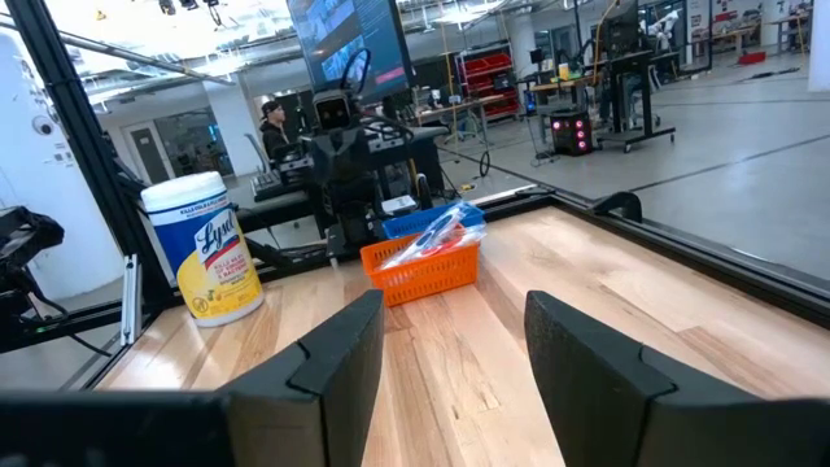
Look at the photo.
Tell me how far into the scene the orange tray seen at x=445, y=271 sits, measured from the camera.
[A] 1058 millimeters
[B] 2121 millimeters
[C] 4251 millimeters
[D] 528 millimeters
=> [D] 528 millimeters
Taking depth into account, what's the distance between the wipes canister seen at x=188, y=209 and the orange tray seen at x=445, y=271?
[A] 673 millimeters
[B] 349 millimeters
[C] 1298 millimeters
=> [B] 349 millimeters
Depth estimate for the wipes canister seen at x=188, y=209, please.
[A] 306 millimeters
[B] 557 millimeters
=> [B] 557 millimeters
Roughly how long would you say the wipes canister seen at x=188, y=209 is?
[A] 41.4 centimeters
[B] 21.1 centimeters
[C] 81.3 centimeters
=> [B] 21.1 centimeters
